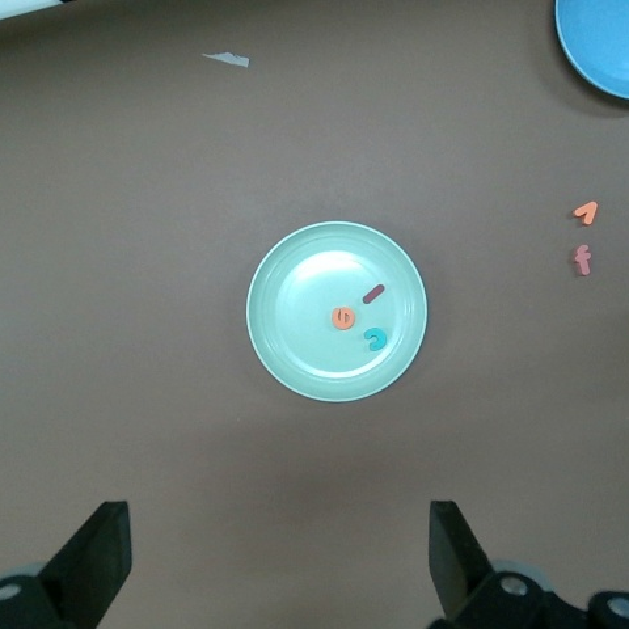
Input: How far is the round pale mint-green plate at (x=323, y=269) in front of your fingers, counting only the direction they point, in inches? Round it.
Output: 16 inches
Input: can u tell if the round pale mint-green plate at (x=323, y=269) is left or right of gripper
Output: right
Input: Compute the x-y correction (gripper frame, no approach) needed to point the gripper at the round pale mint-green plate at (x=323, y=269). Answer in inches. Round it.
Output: right: 1 inch, up: 3 inches
